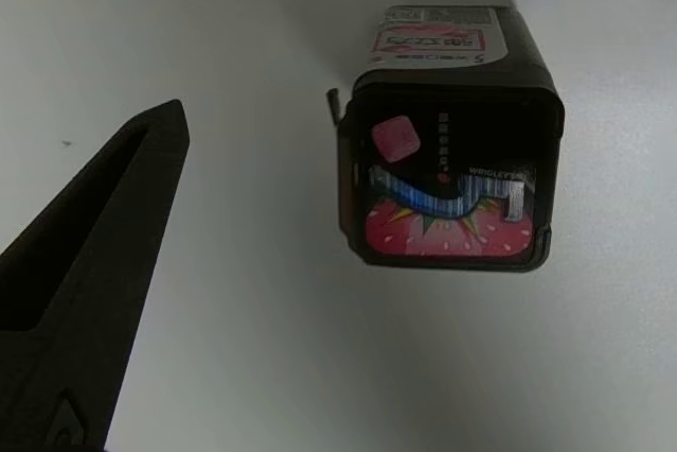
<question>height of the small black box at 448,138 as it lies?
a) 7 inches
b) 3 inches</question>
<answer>b)</answer>
